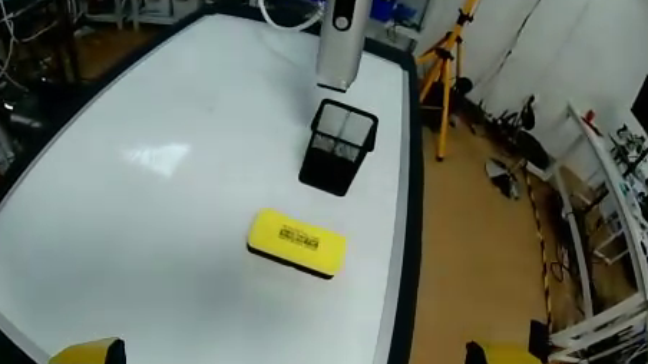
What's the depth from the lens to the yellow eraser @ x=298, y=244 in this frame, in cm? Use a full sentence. Relative to the camera, the yellow eraser @ x=298, y=244 sits at a depth of 34 cm.
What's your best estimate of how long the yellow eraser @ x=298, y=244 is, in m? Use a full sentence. The maximum extent of the yellow eraser @ x=298, y=244 is roughly 0.11 m.
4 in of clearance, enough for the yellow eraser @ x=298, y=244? Yes.
